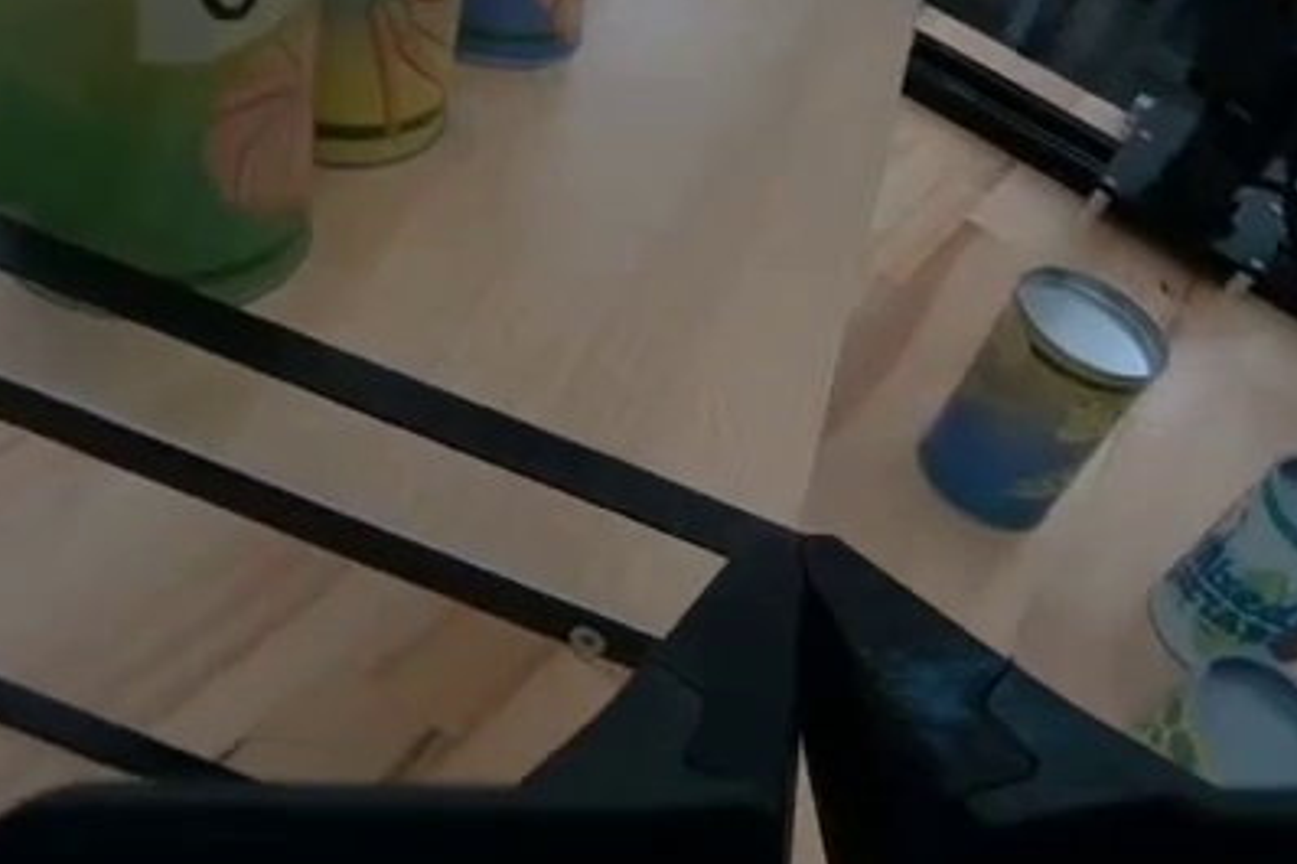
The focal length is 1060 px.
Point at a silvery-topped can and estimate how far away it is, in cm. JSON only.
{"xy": [1070, 360], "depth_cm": 41.0}
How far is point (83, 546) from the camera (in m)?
0.343
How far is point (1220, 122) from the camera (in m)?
0.679
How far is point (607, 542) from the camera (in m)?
0.216
